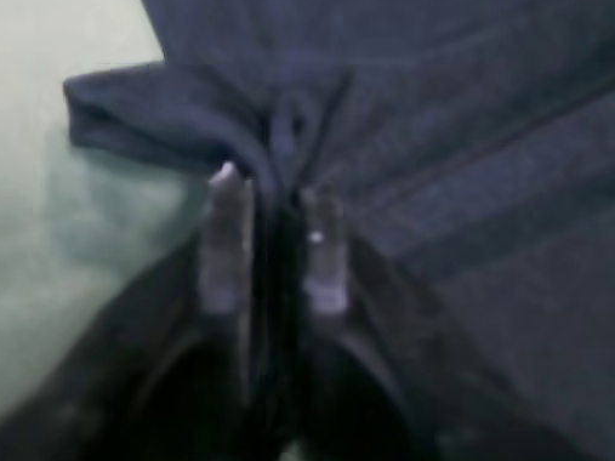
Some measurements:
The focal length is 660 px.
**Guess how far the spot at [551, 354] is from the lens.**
15.2 cm.

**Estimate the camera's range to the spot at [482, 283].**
15.1 cm.

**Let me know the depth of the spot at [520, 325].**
15.2 cm.

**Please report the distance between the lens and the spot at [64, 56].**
13.5 cm.

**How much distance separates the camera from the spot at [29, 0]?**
13.5 cm.

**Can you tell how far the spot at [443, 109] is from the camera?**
14.5 cm.

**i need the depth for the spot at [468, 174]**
14.7 cm.

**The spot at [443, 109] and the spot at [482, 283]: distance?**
4.0 cm.

